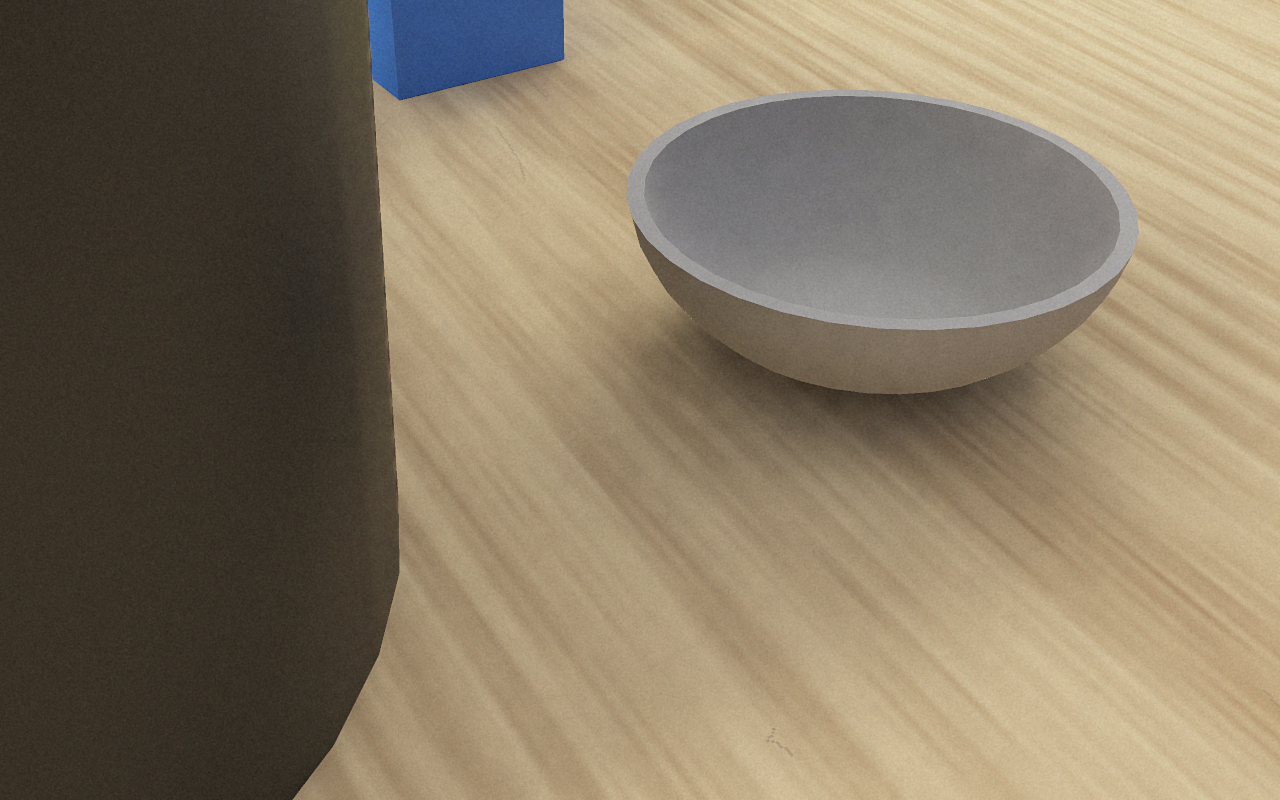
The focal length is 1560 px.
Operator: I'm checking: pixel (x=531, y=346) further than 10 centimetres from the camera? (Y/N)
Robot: Y
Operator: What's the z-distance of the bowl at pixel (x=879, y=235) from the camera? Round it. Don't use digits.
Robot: Thirty centimetres
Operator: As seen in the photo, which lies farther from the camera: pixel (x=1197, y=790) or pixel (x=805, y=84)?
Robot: Pixel (x=805, y=84)
